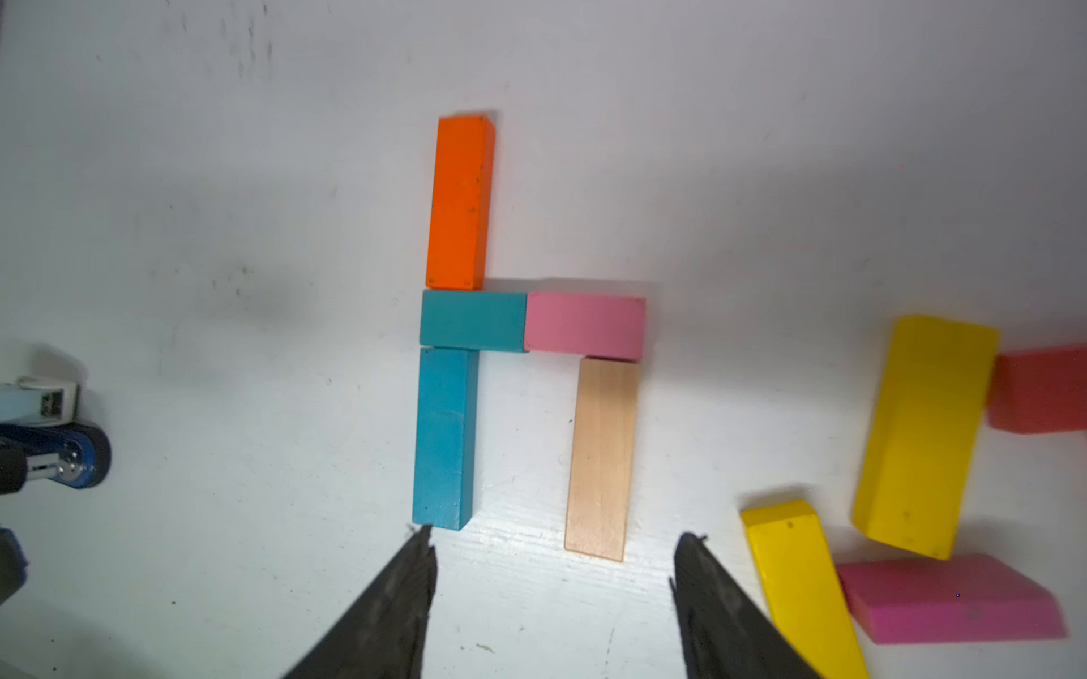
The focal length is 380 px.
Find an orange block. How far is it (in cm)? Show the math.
Pixel: (458, 210)
Edge pixels: (432, 200), (489, 204)
Apparent size = √((489 − 432)² + (204 − 200)²) = 57 px
Actual size ≈ 3.2 cm
Distance from the camera = focal length × actual size ÷ apparent size = 380 × 3.2 ÷ 57 = 21.3 cm
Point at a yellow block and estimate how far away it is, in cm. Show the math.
Pixel: (941, 355)
Edge pixels: (898, 546), (949, 321)
Apparent size = √((949 − 898)² + (546 − 321)²) = 231 px
Actual size ≈ 9.0 cm
Distance from the camera = focal length × actual size ÷ apparent size = 380 × 9.0 ÷ 231 = 14.8 cm
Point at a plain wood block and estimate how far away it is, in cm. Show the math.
Pixel: (602, 463)
Edge pixels: (572, 456), (632, 461)
Apparent size = √((632 − 572)² + (461 − 456)²) = 60 px
Actual size ≈ 2.9 cm
Distance from the camera = focal length × actual size ÷ apparent size = 380 × 2.9 ÷ 60 = 18.4 cm
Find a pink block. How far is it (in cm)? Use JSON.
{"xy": [911, 600], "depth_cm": 14.7}
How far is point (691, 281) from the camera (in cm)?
19.3
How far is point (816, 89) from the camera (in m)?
0.185
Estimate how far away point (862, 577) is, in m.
0.163
